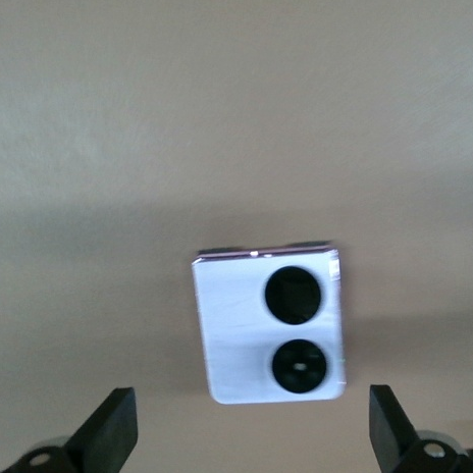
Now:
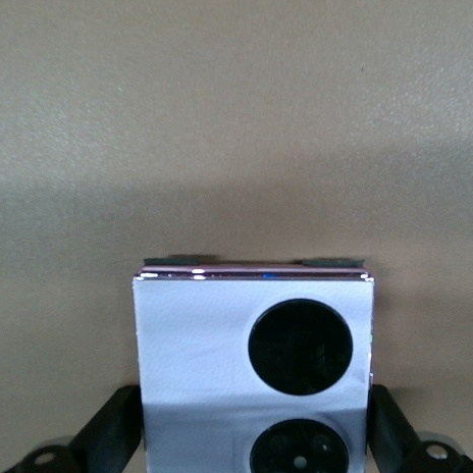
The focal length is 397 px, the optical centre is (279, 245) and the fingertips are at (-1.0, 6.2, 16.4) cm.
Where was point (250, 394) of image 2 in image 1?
[267, 326]
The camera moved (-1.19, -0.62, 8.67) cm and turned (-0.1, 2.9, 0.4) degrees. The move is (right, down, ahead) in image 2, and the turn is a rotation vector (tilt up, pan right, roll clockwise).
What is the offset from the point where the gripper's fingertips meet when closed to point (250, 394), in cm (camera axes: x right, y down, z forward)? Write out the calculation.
Same point in image 1: (267, 326)
Lens distortion: small
Without the rotation = (267, 326) rotated by (0.1, -2.9, -0.4) degrees = (247, 326)
Parallax in y = 326 − 394 = -68 px
Pixels from centre = 326 − 245 = 81 px
Depth = (focal length × move down − pixels from centre × move ahead) ÷ parallax = (397 × (-0.62) − 81 × 8.67) ÷ (-68) = (-246.14 − 702.27) ÷ (-68) = -948.41 ÷ (-68) = 13.9 cm
Right of the camera = (x − centre x) × depth ÷ focal length = (250 − 279) × 13.9 ÷ 397 = -1.0 cm
Down from the camera = (y − centre y) × depth ÷ focal length = (394 − 245) × 13.9 ÷ 397 = 5.2 cm
Offset = (right, down, depth) − fingertips = (-1.0, 5.2, 13.9) − (-1.0, 6.2, 16.4) = (0.0, -1.0, -2.5) cm
Between the fingers? maybe
